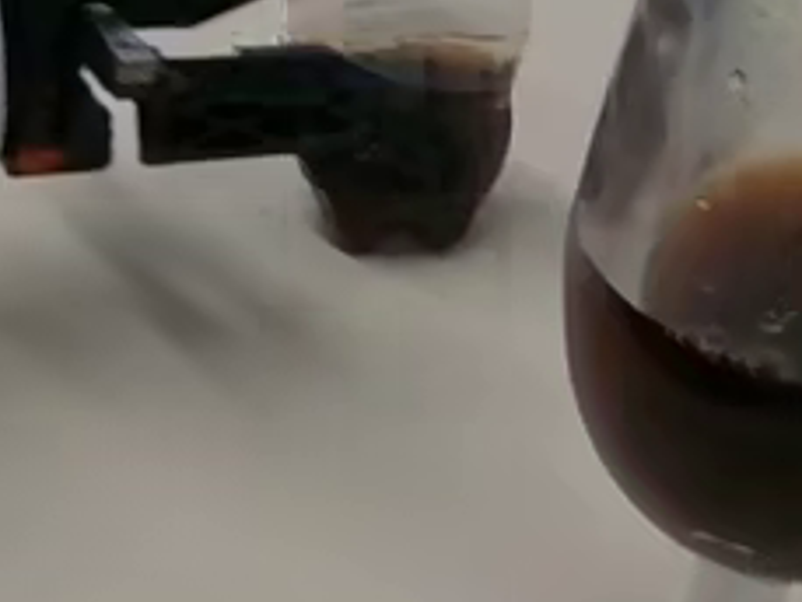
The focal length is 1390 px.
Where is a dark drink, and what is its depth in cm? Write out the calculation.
Position in the image: (408, 183)
Opposite edges: (399, 250), (417, 48)
Size in pixels = √((417 - 399)² + (250 - 48)²) = 203 px
True size ≈ 6.2 cm
Depth = focal length · true size / size in pixels = 1390 · 6.2 / 203 = 42.5 cm
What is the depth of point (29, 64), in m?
0.34
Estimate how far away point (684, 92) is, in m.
0.17
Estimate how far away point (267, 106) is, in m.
0.37
